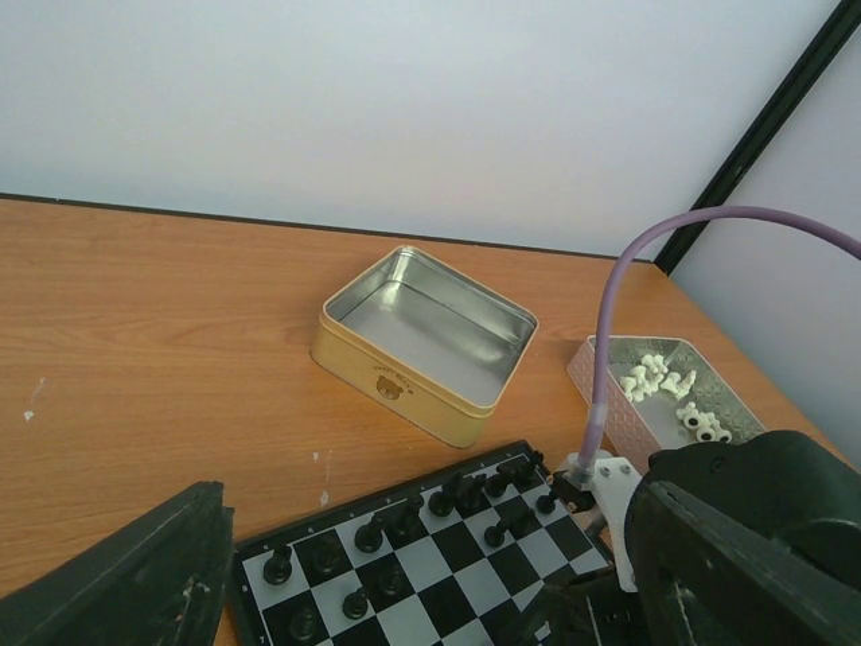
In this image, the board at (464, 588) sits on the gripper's right.
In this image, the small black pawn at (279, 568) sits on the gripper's left.
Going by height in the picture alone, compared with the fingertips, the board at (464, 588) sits lower.
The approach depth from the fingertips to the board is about 18.1 cm.
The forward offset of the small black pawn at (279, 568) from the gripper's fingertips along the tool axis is 15.6 cm.
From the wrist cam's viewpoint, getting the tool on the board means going down.
